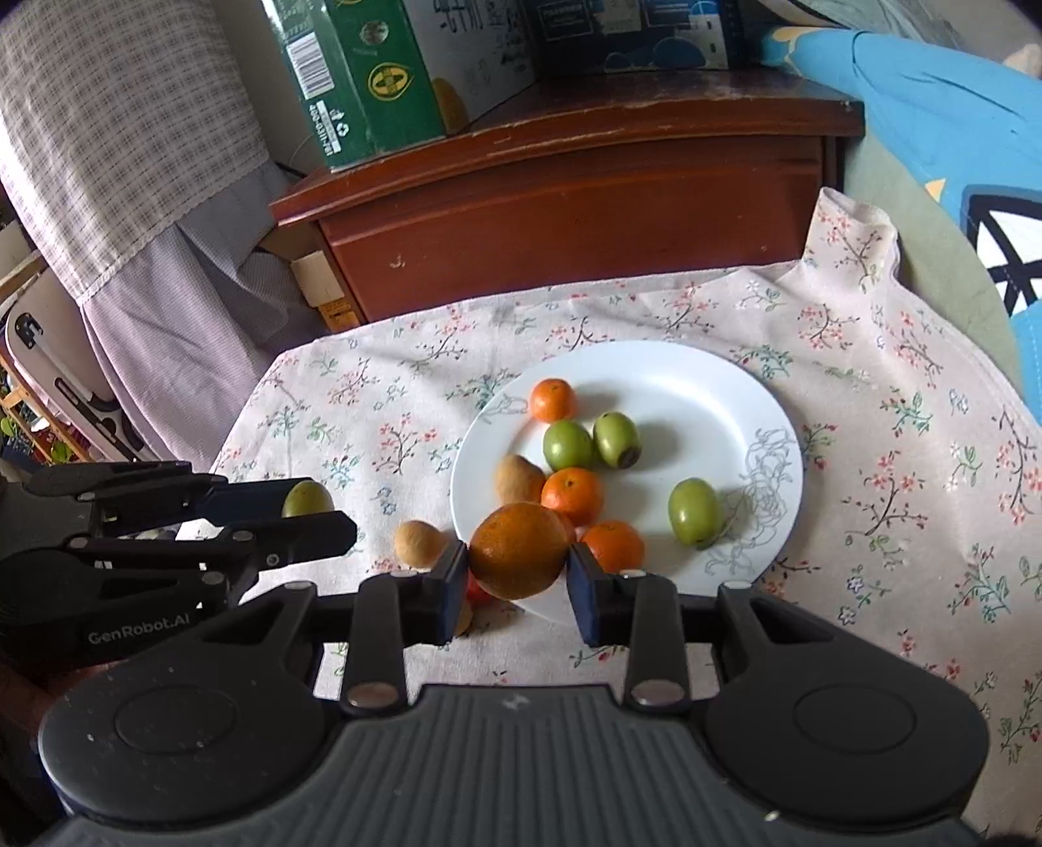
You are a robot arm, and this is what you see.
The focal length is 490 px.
Question: To tow the green fruit @ column 696, row 510 farther from the brown fruit @ column 519, row 545, which way should the robot drag it, right or left?
1) left 2) right
Answer: 2)

Question: Viewing this photo upside down, on which side of the green fruit @ column 696, row 510 does the brown fruit @ column 519, row 545 appear: left or right?
1) right 2) left
Answer: 1)

